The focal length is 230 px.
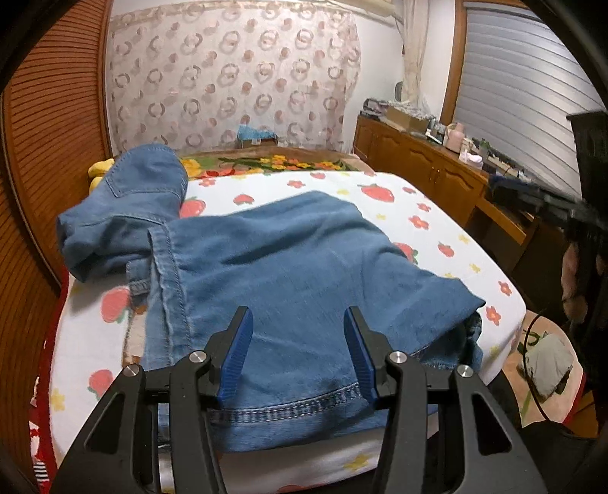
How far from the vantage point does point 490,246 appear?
130.6cm

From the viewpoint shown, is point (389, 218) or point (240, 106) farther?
point (240, 106)

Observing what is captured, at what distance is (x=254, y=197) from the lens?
1.262 feet

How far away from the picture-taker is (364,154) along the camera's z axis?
2.091 meters

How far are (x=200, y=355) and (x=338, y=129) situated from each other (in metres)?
2.391

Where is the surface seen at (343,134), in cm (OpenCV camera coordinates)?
(45.4, -122.4, 211.2)

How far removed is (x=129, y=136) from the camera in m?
1.485

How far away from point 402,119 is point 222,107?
151.2 centimetres

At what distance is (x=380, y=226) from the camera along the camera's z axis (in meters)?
0.359

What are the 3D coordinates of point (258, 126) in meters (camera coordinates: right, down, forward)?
(-0.354, -1.163, 1.863)

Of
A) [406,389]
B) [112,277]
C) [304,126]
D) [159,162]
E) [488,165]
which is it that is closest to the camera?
[406,389]

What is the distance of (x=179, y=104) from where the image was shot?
1.490 m

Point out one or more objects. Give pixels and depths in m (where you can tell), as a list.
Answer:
- hem [288, 409]
- bag [547, 360]
- strawberry-print bed sheet [429, 212]: 0.425 m
- wooden sideboard [425, 151]: 1.401 m

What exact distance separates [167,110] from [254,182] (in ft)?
6.018

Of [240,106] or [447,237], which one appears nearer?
[447,237]

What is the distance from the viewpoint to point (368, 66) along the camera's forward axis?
166.5 cm

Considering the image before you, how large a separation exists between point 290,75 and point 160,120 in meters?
1.198

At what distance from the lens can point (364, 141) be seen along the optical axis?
2.038 metres
